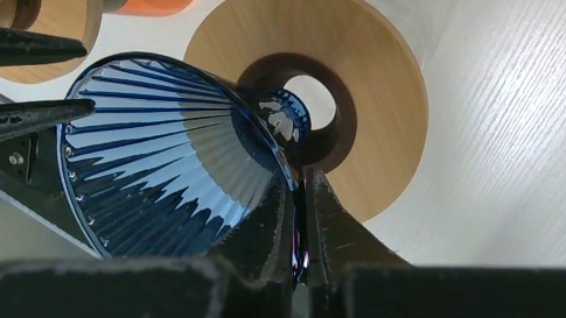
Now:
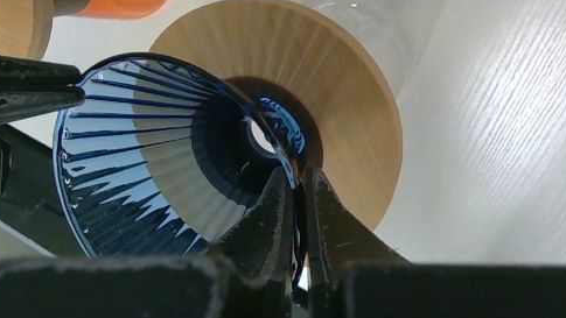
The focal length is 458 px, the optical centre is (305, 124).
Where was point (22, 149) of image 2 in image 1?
[49, 138]
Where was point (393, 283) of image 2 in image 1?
on the gripper
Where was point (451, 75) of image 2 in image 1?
[460, 73]
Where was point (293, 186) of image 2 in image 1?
on the gripper
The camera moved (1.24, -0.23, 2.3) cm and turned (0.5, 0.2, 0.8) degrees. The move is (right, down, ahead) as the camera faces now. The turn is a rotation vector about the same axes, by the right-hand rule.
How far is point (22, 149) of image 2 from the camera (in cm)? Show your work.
In image 1: (49, 138)
Lens distortion: small
Corrected for the turn = (49, 138) rotated by (-0.5, -0.2, -0.8) degrees = (47, 146)
Shift in x = 47 - 22 = 25 px
Pixels from centre = 47 - 305 = -258 px
Depth = (focal length × move right - pixels from centre × move ahead) / shift = (458 × 1.24 - (-258) × 2.3) / 25 = (567.92 - (-593.4)) / 25 = 1161.32 / 25 = 46.5 cm
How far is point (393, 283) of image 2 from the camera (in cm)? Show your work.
In image 1: it moves with the camera, so can't triangulate
Estimated depth ≈ 3.2 cm
